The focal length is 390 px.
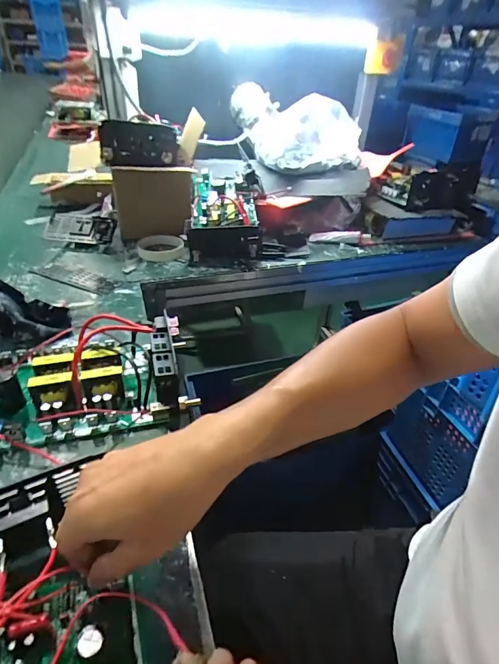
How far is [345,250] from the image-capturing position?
785 millimetres

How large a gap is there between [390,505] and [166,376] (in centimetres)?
92.9

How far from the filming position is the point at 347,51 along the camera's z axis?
1.292m

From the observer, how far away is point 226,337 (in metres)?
1.679

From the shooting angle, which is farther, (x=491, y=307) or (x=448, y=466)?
(x=448, y=466)

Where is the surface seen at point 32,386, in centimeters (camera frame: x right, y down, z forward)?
(-21.3, 5.4, 38.2)

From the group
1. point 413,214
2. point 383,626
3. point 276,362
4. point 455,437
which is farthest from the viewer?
point 276,362

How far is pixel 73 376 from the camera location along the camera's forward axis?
1.296ft

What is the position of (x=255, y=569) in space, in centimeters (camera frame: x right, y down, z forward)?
(0.7, 27.5, 45.0)

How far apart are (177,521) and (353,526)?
99.8 centimetres

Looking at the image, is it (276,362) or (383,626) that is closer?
(383,626)

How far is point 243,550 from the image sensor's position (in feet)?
1.567

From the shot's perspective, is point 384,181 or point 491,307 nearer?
point 491,307

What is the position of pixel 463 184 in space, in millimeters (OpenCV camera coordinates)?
(472, -326, 858)

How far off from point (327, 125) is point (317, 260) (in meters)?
0.421

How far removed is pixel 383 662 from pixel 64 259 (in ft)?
2.340

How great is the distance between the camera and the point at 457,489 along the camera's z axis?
75.4 cm

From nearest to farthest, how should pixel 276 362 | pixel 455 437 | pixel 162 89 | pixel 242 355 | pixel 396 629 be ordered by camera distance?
pixel 396 629 < pixel 455 437 < pixel 162 89 < pixel 276 362 < pixel 242 355

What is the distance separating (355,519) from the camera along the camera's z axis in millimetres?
1081

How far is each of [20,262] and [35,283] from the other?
0.088 meters

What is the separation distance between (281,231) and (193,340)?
0.894 metres

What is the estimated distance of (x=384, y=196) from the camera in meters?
0.881

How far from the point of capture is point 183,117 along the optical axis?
1.078 meters
